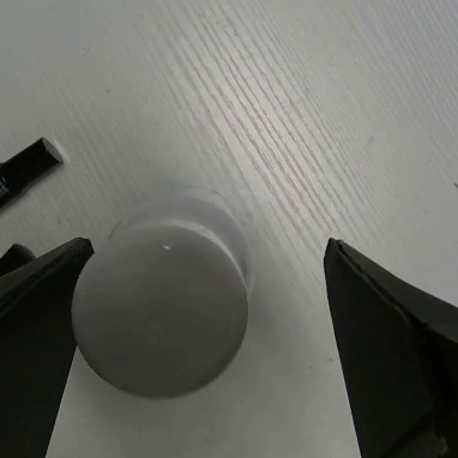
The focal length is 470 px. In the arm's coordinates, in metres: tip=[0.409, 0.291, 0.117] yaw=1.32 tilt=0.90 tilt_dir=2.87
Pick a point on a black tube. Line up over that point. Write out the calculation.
Black tube: pixel (10, 176)
Spot straight below the gripper: (208, 251)
Error right in the picture ≈ -0.099 m
Error up in the picture ≈ 0.027 m
Picture right, in the arm's axes = (cos(yaw), sin(yaw)) = (cos(1.32), sin(1.32)) = (0.248, 0.969)
Picture up, in the arm's axes = (-sin(yaw), cos(yaw)) = (-0.969, 0.248)
Move = error right × picture right + error up × picture up = -0.099 × (0.248, 0.969) + 0.027 × (-0.969, 0.248) = (-0.051, -0.089) m
Goal = tip + move = (0.409, 0.291) + (-0.051, -0.089) = (0.358, 0.202) m
Distance to move = √((-0.051)² + (-0.089)²) = 0.103 m
Lined up to begin with (within 0.02 m)? 0.103 ≥ 0.02, so no
